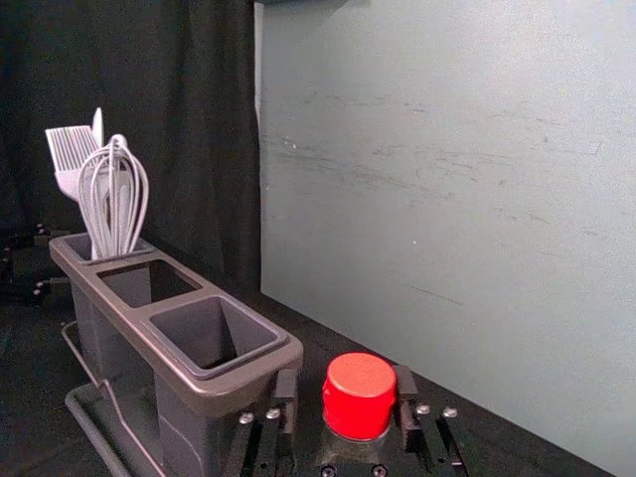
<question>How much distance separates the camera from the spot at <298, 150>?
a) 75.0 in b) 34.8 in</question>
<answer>b</answer>
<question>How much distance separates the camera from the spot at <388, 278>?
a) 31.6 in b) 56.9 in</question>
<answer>a</answer>
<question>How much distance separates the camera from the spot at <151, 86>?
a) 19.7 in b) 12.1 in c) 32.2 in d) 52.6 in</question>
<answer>c</answer>
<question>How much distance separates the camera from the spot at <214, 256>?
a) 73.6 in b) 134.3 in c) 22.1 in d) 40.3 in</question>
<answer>d</answer>
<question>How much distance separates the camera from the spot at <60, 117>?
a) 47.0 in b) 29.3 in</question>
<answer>b</answer>
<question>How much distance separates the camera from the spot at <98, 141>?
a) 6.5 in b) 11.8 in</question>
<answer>b</answer>
